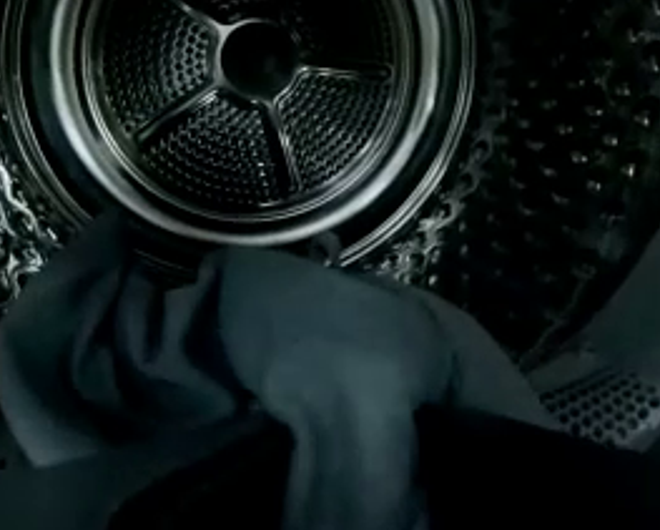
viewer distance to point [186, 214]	18.9 inches
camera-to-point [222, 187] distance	19.0 inches
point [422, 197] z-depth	20.2 inches
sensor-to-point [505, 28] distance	15.0 inches
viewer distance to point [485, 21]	16.0 inches
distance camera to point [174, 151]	17.6 inches
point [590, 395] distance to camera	5.9 inches
